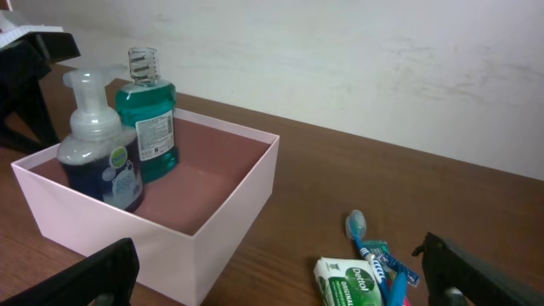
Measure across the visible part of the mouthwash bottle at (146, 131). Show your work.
Real size ~ 17.4 cm
Opposite edges: (143, 48), (149, 181)
Size in pixels = sqrt((149 - 143)**2 + (181 - 48)**2) = 133 px
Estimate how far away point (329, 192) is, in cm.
41.2
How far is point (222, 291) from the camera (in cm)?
25.6
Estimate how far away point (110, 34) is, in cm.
70.9
